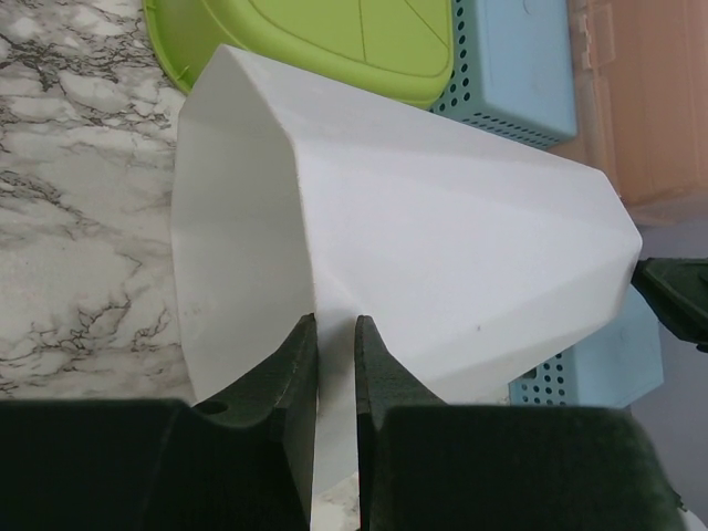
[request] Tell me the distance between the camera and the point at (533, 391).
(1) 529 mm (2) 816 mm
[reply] (1) 529 mm
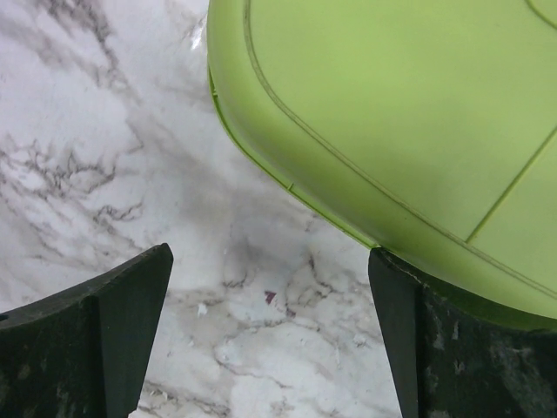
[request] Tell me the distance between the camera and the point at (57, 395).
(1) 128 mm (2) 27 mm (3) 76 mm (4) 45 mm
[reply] (3) 76 mm
